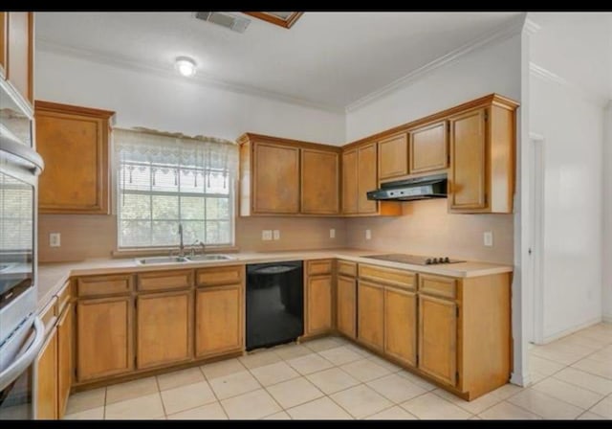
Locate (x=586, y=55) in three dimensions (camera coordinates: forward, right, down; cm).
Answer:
(300, 253, -143)

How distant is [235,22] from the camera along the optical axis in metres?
2.51

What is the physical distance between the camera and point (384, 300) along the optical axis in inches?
115

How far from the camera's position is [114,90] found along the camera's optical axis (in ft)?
10.2

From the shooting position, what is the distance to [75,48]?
2.88 meters

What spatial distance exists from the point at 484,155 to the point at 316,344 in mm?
2291

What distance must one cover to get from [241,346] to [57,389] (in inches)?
56.0

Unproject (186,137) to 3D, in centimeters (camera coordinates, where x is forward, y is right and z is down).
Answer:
(339, -121, -78)

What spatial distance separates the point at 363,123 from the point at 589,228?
2926 mm

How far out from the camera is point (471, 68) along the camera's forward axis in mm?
2906

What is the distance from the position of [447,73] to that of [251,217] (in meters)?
2.45

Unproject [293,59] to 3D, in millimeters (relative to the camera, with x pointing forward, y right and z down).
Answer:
(3080, -119, -1429)

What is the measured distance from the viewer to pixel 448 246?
307 cm

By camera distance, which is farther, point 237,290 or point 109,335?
point 237,290

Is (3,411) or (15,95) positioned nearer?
(3,411)

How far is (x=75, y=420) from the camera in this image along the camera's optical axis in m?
2.06

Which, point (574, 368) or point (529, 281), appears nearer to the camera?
point (574, 368)

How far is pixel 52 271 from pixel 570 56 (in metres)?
4.62

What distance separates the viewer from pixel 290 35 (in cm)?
269

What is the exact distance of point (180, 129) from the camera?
11.1 ft

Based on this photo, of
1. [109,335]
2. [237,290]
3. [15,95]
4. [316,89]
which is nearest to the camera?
[15,95]

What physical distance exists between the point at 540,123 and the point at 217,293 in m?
3.52

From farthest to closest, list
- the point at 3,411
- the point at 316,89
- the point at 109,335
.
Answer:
the point at 316,89
the point at 109,335
the point at 3,411
